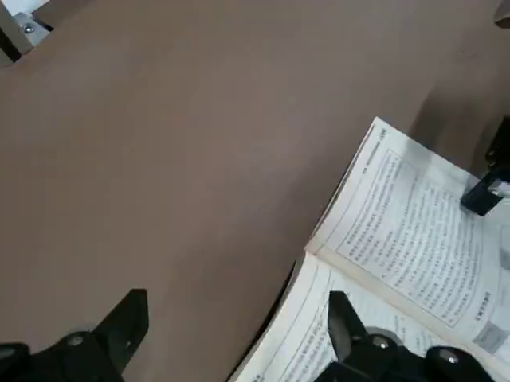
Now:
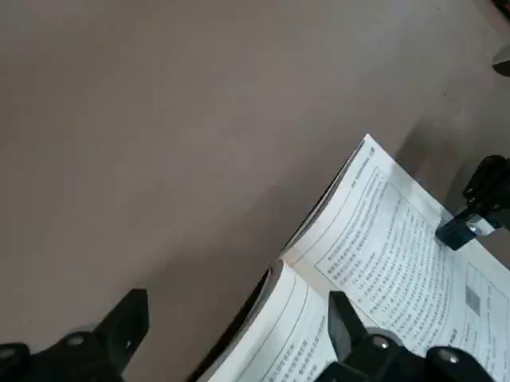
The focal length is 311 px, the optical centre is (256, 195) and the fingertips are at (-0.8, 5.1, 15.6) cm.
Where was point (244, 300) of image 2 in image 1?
[277, 291]
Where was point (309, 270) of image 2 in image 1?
[331, 255]
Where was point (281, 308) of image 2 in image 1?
[303, 298]
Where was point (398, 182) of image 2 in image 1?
[414, 159]
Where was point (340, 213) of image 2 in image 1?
[353, 200]
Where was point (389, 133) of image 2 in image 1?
[401, 108]
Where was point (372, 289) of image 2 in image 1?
[394, 264]
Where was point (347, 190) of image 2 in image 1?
[358, 178]
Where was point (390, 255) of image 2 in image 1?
[409, 230]
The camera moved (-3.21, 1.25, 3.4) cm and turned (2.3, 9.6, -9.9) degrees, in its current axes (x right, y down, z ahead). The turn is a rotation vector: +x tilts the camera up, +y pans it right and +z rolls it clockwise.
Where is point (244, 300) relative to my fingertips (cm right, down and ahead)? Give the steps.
In image 1: (277, 291)
Lens distortion: small
Corrected for the turn = (277, 291) rotated by (-2.3, -9.6, 9.9) degrees = (207, 303)
Shift in x = 207 - 244 = -37 px
Pixels from centre = 207 - 256 = -49 px
Depth = (focal length * move right - pixels from centre * move ahead) / shift = (311 * (-3.21) - (-49) * 3.4) / (-37) = (-998.31 - (-166.6)) / (-37) = -831.71 / (-37) = 22.5 cm
Right of the camera = (x - centre x) * depth / focal length = (244 - 256) * 22.5 / 311 = -0.9 cm
Down from the camera = (y - centre y) * depth / focal length = (300 - 195) * 22.5 / 311 = 7.6 cm
Offset = (right, down, depth) - fingertips = (-0.9, 7.6, 22.5) - (-0.8, 5.1, 15.6) = (-0.1, 2.5, 6.9) cm
Is that point where the fingertips would close? no
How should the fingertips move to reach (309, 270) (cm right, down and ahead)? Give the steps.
In image 1: (331, 255)
Lens distortion: small
Corrected for the turn = (331, 255) rotated by (-2.3, -9.6, 9.9) degrees = (266, 274)
Shift in x = 266 - 309 = -43 px
Pixels from centre = 266 - 256 = 10 px
Depth = (focal length * move right - pixels from centre * move ahead) / shift = (311 * (-3.21) - 10 * 3.4) / (-43) = (-998.31 - 34) / (-43) = -1032.31 / (-43) = 24.0 cm
Right of the camera = (x - centre x) * depth / focal length = (309 - 256) * 24.0 / 311 = 4.1 cm
Down from the camera = (y - centre y) * depth / focal length = (270 - 195) * 24.0 / 311 = 5.8 cm
Offset = (right, down, depth) - fingertips = (4.1, 5.8, 24.0) - (-0.8, 5.1, 15.6) = (4.9, 0.7, 8.4) cm
Is that point where the fingertips would close? no
